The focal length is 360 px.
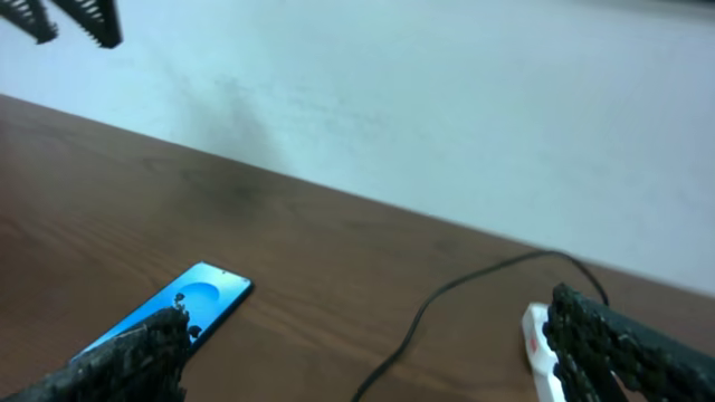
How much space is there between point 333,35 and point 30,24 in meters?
0.368

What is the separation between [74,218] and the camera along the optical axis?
1.478 feet

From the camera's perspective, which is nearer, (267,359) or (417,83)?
(267,359)

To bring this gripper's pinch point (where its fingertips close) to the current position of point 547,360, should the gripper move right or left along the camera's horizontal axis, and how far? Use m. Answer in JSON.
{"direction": "right", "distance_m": 0.179}

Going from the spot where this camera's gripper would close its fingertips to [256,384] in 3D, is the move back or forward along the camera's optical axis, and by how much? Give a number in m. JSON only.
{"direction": "forward", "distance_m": 0.204}

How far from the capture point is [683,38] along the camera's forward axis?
442mm

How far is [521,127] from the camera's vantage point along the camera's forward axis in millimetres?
535

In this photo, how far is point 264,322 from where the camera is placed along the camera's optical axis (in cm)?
35.8

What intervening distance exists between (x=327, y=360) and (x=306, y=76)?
0.448m

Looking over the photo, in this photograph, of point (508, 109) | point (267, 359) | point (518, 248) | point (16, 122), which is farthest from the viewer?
point (16, 122)

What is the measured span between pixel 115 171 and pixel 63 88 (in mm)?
365

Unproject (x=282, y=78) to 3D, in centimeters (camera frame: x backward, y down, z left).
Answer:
(-61.7, -20.6, 12.3)

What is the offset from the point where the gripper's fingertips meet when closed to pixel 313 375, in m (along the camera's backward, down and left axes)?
(-0.220, 0.119, 0.035)

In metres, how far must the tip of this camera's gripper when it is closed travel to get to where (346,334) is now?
0.285

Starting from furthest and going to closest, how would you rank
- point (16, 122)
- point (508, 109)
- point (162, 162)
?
point (16, 122) → point (162, 162) → point (508, 109)

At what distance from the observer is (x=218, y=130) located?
0.696m

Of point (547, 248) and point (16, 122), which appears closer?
point (547, 248)

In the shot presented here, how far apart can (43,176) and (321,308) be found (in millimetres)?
464

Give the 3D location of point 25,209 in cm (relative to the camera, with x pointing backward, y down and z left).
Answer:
(-44.9, 1.2, 41.2)

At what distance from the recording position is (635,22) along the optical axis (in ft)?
1.475

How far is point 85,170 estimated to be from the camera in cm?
55.9

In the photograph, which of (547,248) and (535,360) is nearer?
(535,360)

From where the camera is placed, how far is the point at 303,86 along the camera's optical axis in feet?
2.005

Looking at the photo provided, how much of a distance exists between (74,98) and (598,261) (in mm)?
1060

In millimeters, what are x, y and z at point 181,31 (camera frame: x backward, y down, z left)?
(-642, -300, 308)

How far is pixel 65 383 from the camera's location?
0.201 ft

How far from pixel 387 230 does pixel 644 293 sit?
384mm
